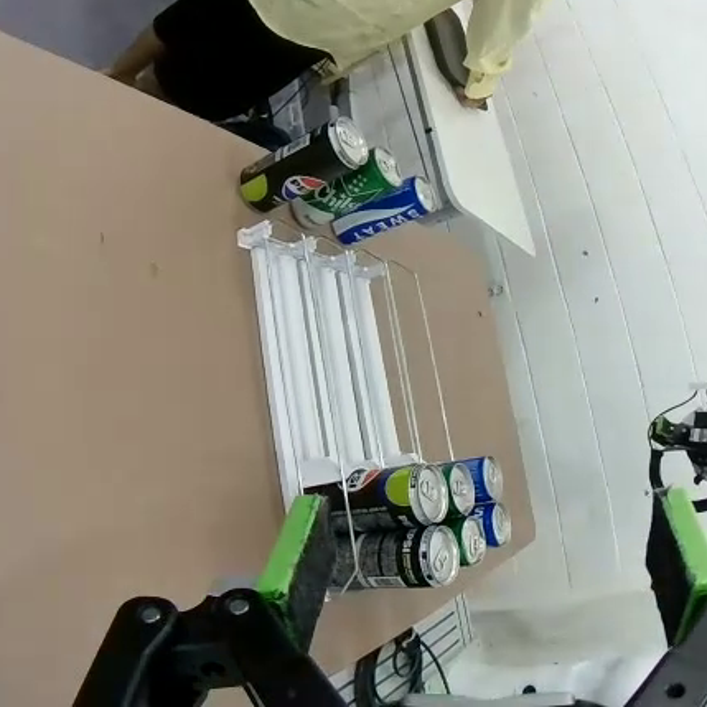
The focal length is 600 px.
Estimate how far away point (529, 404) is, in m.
2.07
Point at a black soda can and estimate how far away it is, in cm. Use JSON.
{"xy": [332, 150], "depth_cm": 57.4}
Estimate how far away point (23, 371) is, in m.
0.36
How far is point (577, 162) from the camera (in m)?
2.06
